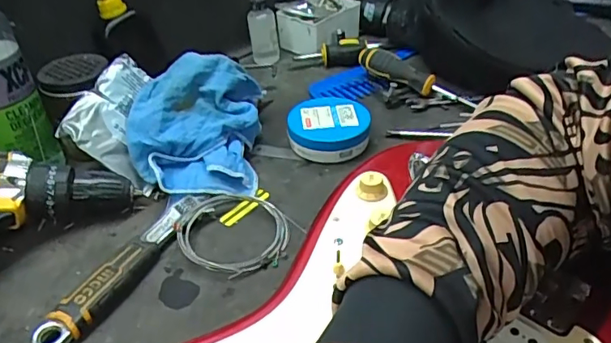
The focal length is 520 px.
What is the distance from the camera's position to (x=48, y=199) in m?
0.44

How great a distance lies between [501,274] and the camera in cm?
25.0

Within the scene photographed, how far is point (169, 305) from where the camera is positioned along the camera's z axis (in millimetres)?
391

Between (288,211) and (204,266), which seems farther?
(288,211)

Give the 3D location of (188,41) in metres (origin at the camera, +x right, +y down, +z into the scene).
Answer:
(-0.183, -0.203, 0.813)

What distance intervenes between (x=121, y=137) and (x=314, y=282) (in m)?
0.27

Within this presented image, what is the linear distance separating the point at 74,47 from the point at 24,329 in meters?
0.30

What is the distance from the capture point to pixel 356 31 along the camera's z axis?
29.95 inches

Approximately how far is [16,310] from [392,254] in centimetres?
30.5

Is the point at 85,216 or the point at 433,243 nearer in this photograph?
the point at 433,243

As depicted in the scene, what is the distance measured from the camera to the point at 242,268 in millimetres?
405

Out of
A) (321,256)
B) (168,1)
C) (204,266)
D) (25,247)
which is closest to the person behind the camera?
(321,256)

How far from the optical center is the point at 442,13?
57.0 centimetres

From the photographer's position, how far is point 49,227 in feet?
1.53

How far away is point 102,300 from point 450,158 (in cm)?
26.3

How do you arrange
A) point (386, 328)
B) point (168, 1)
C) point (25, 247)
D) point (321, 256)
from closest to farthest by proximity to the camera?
point (386, 328) → point (321, 256) → point (25, 247) → point (168, 1)

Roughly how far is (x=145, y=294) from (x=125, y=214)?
10.1cm

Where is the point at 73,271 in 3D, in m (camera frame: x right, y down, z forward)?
(-0.188, 0.081, 0.423)

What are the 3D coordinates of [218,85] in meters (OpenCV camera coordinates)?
(-0.087, -0.086, 0.519)

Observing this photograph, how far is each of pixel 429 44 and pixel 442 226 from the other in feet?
1.39

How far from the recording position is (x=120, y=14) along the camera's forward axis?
0.57m

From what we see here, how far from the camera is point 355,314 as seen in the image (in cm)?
24.2

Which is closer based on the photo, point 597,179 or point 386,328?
point 386,328
